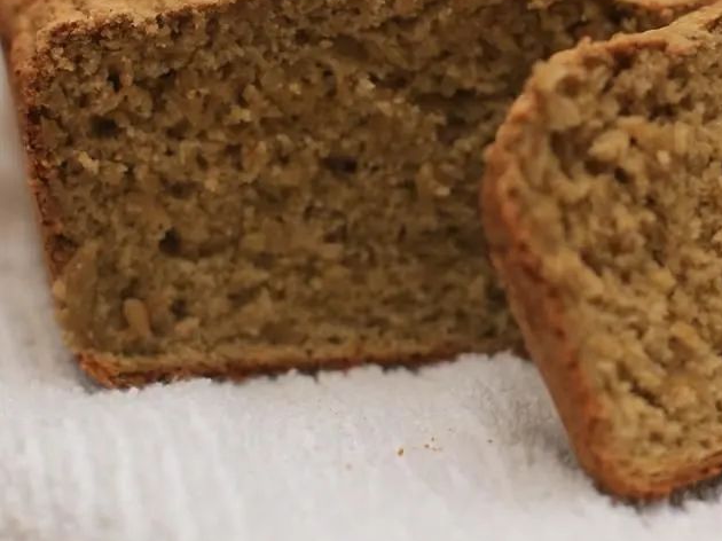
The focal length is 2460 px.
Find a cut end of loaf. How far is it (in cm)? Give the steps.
Pixel: (285, 177)
Endpoints: (47, 255), (652, 21)
Size in pixels = √((652 - 47)² + (255 - 21)²) = 649 px
True size ≈ 10.5 cm
Depth = focal length · true size / size in pixels = 2460 · 10.5 / 649 = 39.8 cm
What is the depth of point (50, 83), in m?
0.382
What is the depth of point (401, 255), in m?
0.410
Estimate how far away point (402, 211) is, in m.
0.407
